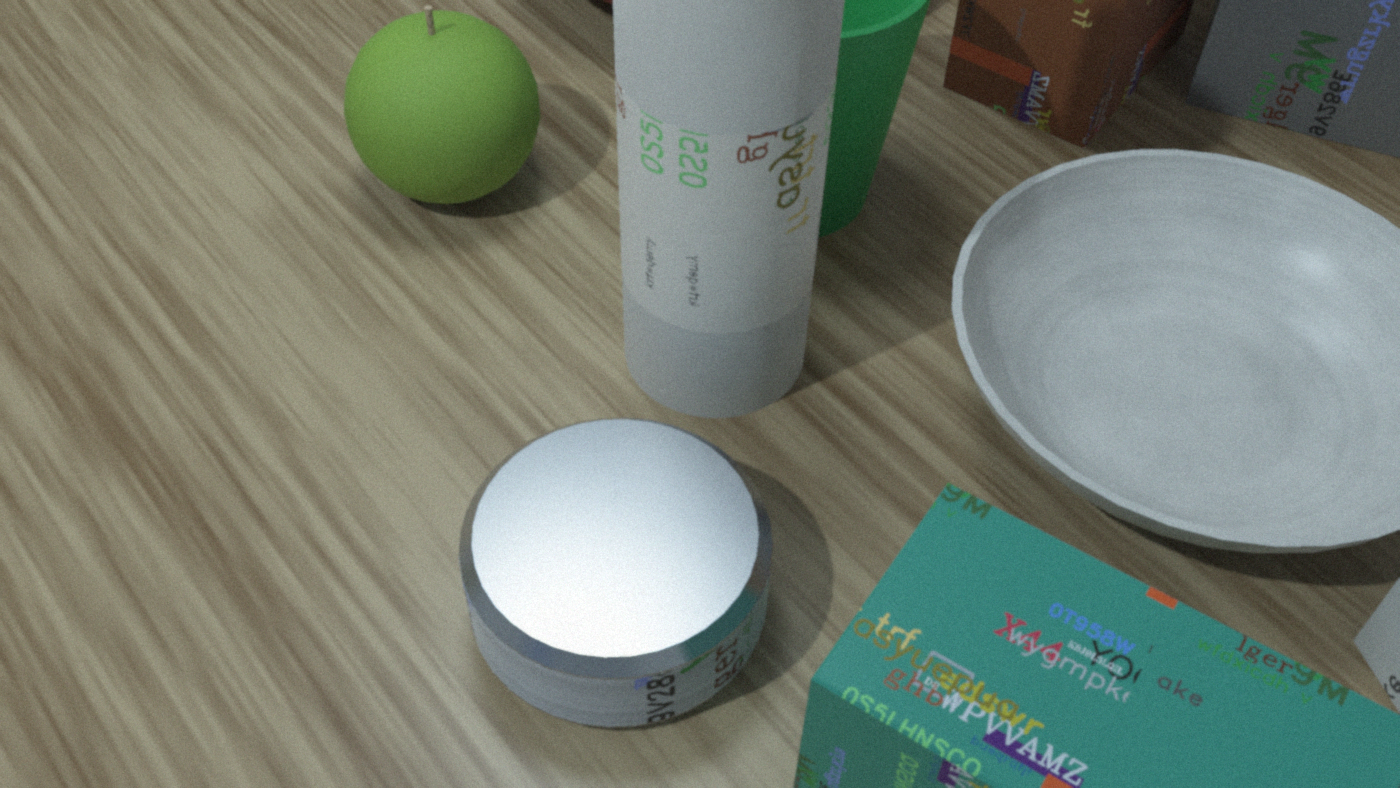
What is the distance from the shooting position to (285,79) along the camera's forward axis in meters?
0.56

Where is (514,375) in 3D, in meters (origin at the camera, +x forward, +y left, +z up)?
(0.458, 0.061, 0.006)

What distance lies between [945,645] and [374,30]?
15.29 inches

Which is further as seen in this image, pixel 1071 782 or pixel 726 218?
pixel 726 218

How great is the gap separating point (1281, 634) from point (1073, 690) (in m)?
0.13

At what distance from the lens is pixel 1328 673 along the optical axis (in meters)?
0.39

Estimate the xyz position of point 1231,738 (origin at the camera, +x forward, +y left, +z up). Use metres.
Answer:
(0.294, -0.112, -0.073)

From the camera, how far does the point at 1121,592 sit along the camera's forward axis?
12.49 inches

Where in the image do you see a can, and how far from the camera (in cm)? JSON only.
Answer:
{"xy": [616, 571], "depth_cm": 36.8}

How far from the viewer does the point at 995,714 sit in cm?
29.7

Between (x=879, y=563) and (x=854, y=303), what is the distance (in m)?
0.11

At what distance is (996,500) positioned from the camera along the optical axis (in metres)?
0.43

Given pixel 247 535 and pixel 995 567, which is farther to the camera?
pixel 247 535

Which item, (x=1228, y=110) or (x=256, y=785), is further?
(x=1228, y=110)

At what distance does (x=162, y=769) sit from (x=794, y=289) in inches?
8.63

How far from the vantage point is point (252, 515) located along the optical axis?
0.42 m

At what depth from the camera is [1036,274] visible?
0.47 metres

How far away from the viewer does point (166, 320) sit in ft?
1.54
